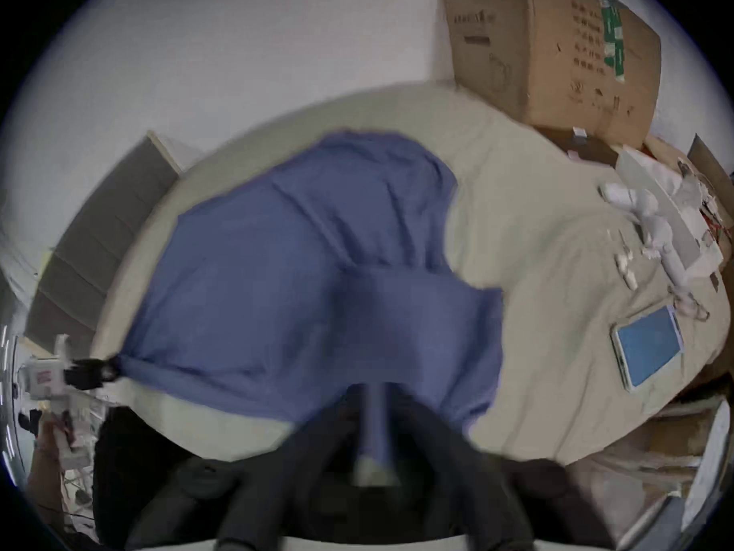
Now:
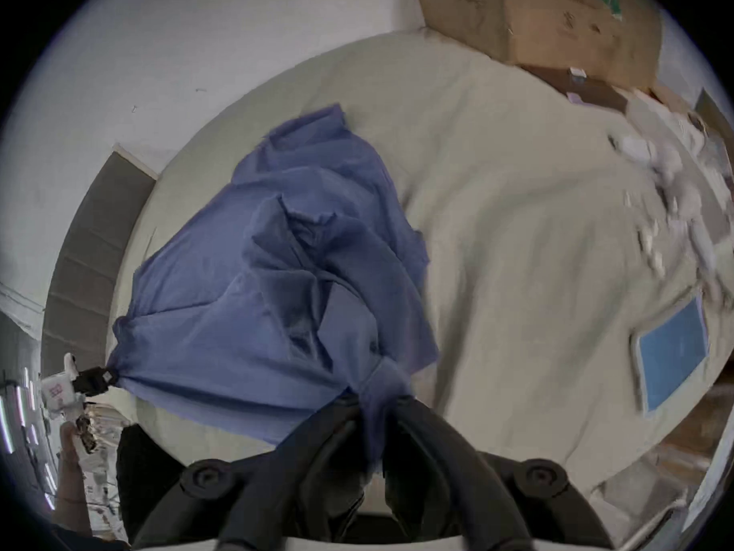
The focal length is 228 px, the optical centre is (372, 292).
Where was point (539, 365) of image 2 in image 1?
[545, 350]
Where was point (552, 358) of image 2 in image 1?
[555, 346]
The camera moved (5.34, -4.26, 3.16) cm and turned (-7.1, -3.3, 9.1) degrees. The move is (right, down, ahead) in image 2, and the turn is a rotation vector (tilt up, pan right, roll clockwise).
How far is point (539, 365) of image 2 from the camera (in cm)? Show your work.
Same point in image 1: (545, 350)
Lens distortion: too large to triangulate
Depth ~ 12.0 cm
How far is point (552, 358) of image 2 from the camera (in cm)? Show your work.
Same point in image 1: (555, 346)
Lens distortion: too large to triangulate
Depth ~ 11.8 cm
